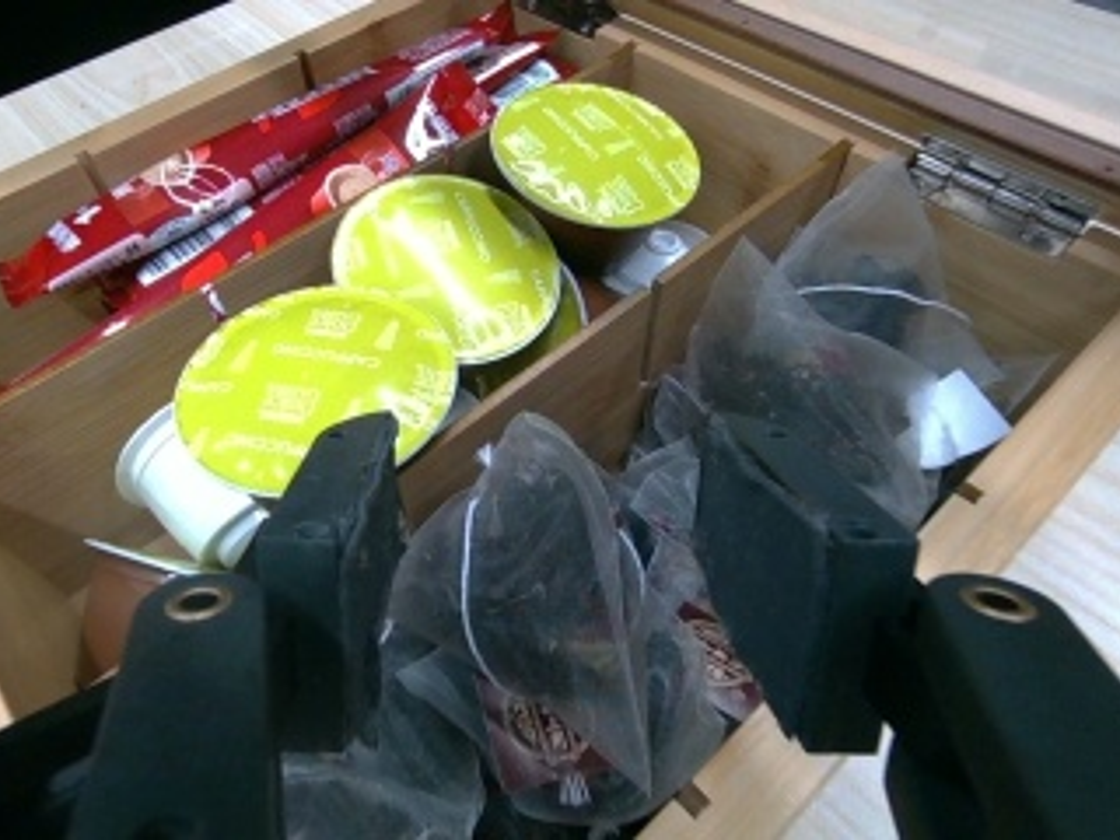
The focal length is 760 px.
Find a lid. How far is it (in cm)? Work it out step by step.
Position in the image: (330, 355)
Opposite edges: (176, 423), (449, 347)
Size in the image = √((449 − 176)² + (423 − 347)²) = 283 px
Physical size ≈ 5.2 cm
Depth = focal length × physical size / size in the image = 760 × 5.2 / 283 = 14.0 cm
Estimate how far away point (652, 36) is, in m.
0.21
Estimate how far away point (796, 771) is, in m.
0.10
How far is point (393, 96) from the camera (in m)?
0.20
